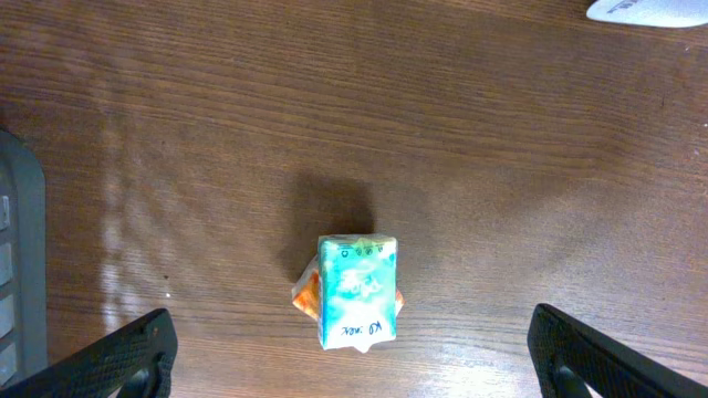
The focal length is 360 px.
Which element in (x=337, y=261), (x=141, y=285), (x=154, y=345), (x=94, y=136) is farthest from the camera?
(x=141, y=285)

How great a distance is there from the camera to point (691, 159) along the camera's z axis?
0.282 m

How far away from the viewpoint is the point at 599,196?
285 mm

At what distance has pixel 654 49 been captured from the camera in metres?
0.260

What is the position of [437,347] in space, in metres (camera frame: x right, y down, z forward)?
(0.072, 0.129, 0.312)

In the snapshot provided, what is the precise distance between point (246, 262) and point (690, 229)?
1.206 feet

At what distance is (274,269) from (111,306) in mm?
137

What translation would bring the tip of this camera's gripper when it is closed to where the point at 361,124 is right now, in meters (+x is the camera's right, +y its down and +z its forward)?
(0.006, -0.089, 0.169)

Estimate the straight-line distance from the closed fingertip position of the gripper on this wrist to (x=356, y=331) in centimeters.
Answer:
15.8

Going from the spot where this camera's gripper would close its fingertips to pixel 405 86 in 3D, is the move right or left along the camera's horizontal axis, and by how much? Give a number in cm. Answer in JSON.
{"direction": "right", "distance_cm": 3.8}

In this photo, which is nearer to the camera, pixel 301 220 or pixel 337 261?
pixel 337 261

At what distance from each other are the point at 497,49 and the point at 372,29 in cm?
9.1

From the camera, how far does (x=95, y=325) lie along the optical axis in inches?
11.49

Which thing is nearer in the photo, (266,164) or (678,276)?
(266,164)

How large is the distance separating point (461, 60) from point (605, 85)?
0.366 ft

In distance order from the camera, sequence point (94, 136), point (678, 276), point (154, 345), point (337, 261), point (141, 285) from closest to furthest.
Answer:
point (154, 345)
point (337, 261)
point (94, 136)
point (141, 285)
point (678, 276)

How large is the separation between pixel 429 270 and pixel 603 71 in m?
0.198

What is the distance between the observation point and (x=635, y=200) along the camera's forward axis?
288mm

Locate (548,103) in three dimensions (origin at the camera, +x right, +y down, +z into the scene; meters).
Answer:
(0.144, -0.072, 0.266)

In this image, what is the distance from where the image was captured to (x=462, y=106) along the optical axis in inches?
10.39

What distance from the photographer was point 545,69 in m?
0.260

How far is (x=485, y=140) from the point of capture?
0.271m

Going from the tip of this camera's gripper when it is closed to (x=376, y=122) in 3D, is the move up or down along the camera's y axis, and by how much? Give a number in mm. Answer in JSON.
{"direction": "up", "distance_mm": 91}

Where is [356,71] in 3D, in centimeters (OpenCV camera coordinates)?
(0.2, -9.1, 25.5)

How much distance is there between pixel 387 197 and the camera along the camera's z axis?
10.94 inches

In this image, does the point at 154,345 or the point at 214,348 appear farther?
the point at 214,348

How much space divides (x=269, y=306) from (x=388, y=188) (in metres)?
0.138
